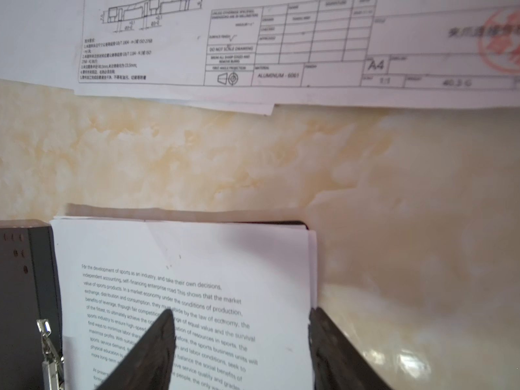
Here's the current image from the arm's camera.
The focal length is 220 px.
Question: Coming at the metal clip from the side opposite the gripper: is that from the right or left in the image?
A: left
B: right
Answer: A

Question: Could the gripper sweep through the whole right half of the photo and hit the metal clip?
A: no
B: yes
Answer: A

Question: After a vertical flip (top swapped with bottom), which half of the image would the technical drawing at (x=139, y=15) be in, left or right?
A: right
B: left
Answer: B

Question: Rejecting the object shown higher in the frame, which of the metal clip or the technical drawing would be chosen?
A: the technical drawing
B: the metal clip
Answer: B

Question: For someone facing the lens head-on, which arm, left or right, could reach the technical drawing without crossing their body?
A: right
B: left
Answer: A

